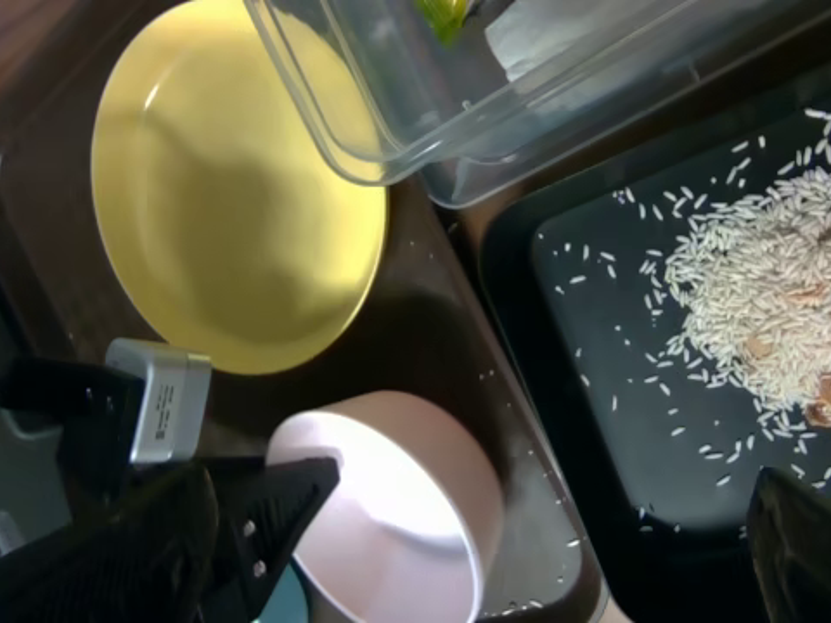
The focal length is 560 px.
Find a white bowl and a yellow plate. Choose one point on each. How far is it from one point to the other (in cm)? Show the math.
White bowl: at (397, 547), depth ≈ 29.0 cm
Yellow plate: at (243, 234), depth ≈ 30.4 cm
Difference across the image ≈ 18.5 cm
Depth difference = 30.4 − 29.0 = 1.4 cm
Straight-line distance = √(difference across the image² + depth difference²) = √(18.5² + 1.4²) = 18.6 cm
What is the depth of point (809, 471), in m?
0.228
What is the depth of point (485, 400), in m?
0.273
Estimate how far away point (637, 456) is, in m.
0.252
